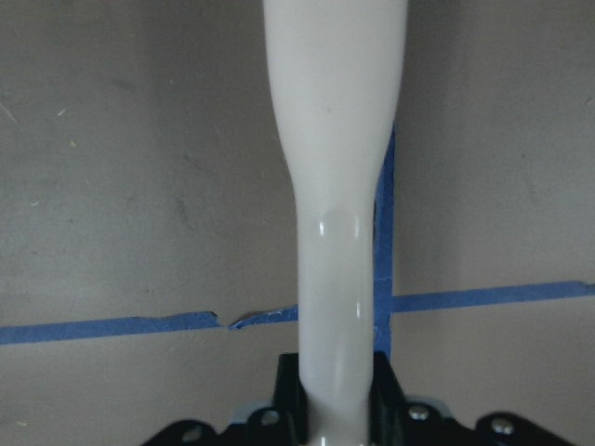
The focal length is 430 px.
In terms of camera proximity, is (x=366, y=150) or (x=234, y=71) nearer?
(x=366, y=150)

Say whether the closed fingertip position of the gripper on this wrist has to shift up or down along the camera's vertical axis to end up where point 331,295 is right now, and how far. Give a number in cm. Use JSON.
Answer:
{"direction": "up", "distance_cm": 3.6}

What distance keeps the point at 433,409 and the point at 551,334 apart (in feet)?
0.51

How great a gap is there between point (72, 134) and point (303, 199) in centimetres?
11.1

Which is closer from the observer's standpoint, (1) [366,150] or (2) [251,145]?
(1) [366,150]

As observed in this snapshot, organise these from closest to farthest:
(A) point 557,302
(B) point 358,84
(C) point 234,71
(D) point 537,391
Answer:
1. (B) point 358,84
2. (C) point 234,71
3. (A) point 557,302
4. (D) point 537,391

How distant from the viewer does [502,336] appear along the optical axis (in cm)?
23.1

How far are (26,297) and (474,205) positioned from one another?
21.8cm

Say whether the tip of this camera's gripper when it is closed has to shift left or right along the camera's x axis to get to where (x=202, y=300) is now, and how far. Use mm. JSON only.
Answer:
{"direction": "left", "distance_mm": 60}

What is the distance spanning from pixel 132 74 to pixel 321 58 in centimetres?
9.1

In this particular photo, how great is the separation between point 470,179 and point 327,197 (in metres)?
0.10

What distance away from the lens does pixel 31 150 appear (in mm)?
183

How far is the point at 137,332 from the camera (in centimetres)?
21.7

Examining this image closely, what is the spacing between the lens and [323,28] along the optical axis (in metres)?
0.12

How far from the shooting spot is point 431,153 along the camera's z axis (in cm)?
19.3

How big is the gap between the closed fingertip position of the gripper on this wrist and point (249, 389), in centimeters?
8.9

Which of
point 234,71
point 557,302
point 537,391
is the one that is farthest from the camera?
point 537,391

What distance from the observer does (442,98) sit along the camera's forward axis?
0.605 ft

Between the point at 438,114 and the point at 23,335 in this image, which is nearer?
the point at 438,114

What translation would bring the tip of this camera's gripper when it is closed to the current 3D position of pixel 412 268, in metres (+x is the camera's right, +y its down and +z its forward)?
(0.044, -0.036, 0.053)

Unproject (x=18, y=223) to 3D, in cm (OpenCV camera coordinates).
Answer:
(-12.6, 0.0, 19.4)

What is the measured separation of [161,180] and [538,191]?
17.4cm

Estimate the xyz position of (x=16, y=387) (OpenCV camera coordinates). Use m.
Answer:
(-0.148, 0.086, 0.225)

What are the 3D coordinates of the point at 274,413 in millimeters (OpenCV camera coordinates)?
(-6, 50, 115)

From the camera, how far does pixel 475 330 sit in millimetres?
229

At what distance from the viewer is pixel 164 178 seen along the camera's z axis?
7.49 inches

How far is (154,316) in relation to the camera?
215 millimetres
